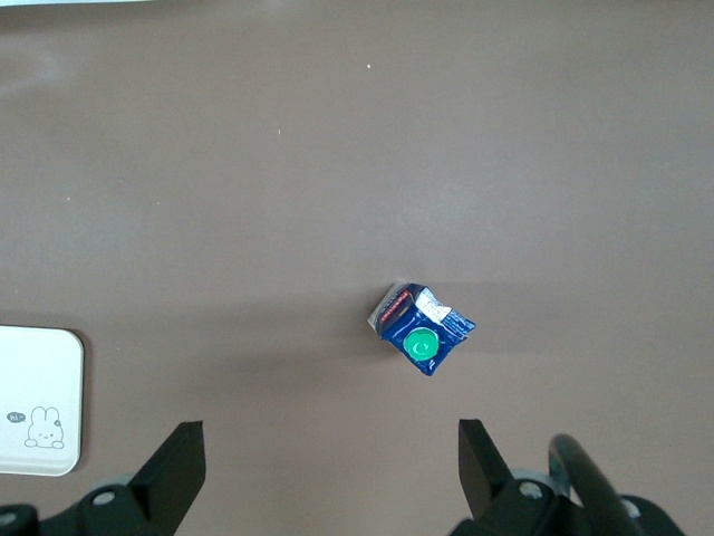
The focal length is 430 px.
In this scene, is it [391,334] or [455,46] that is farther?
[455,46]

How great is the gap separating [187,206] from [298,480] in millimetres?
438

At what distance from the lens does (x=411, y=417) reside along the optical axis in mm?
631

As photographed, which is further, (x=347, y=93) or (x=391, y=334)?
(x=347, y=93)

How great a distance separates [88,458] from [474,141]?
74.1 cm

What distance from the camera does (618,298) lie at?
613 millimetres

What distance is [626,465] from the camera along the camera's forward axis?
2.047 ft

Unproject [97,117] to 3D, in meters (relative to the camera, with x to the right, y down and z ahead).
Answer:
(-0.383, -0.222, 0.625)

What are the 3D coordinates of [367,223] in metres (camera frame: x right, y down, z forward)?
(0.011, -0.066, 0.619)

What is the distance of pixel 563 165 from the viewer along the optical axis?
0.606 metres

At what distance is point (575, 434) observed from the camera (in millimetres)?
624

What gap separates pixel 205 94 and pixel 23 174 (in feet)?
0.975

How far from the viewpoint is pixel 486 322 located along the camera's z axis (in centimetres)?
62.1

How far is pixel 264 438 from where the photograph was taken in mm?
639

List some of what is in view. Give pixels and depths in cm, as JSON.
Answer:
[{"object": "tray", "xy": [39, 403], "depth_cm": 64.1}, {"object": "milk", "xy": [423, 328], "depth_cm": 42.1}]

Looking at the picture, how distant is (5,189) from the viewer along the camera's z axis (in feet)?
2.079

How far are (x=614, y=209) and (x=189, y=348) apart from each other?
646 millimetres
